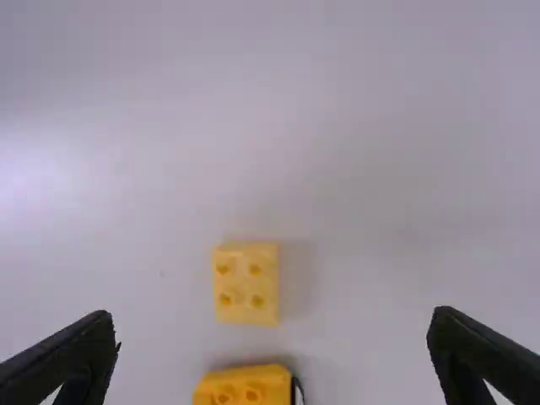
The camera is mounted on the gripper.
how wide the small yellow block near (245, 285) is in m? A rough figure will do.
0.03 metres or so.
